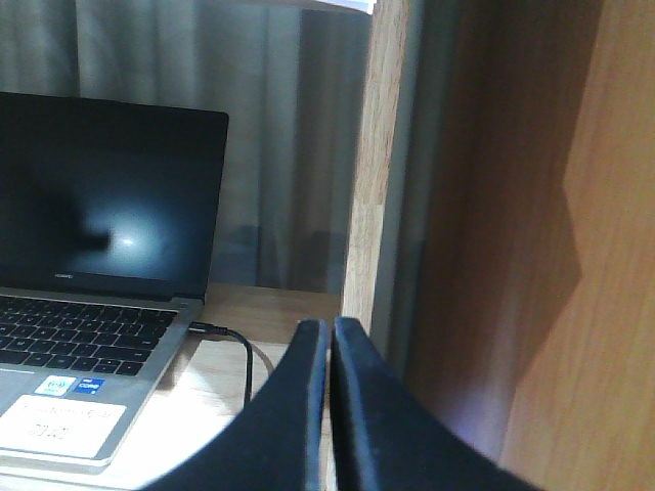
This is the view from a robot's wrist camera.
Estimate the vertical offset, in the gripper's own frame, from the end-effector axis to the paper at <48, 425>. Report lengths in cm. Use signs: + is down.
18.5
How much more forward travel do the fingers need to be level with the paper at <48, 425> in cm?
18.5
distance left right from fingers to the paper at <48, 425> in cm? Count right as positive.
-19.4
